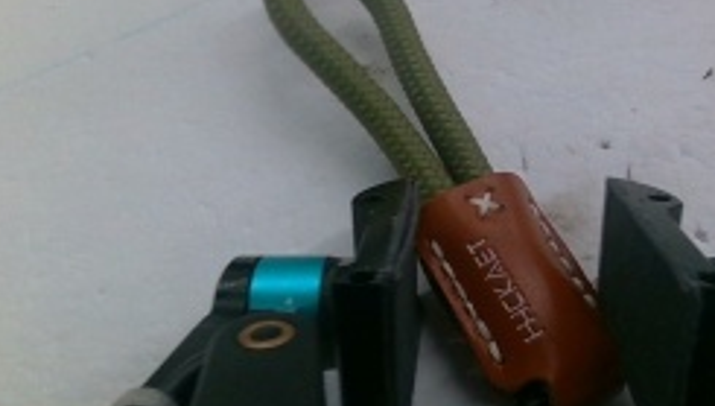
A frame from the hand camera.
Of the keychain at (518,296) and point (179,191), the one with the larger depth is point (179,191).
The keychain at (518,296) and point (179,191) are 7.0 cm apart.
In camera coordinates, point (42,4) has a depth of 15.7 cm.
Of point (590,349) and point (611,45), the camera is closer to point (590,349).
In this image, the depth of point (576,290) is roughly 8.5 cm.
